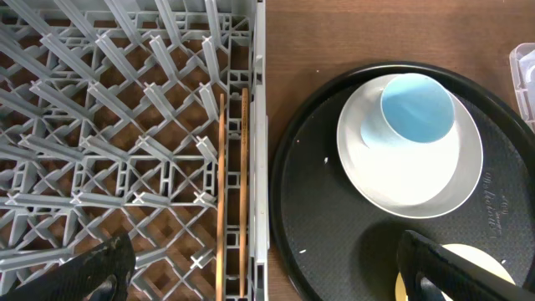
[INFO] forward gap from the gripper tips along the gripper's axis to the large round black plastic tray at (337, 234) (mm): 177
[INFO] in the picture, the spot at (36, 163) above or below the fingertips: above
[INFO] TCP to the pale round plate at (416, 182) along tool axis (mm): 221
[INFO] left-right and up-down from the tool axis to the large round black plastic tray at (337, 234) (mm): right 83, down 161
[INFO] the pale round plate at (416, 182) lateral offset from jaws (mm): right 190
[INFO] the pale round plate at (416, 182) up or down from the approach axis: down
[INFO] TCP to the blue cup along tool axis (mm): 209
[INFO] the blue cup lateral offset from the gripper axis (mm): right 155
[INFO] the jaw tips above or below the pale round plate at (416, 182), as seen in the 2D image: below
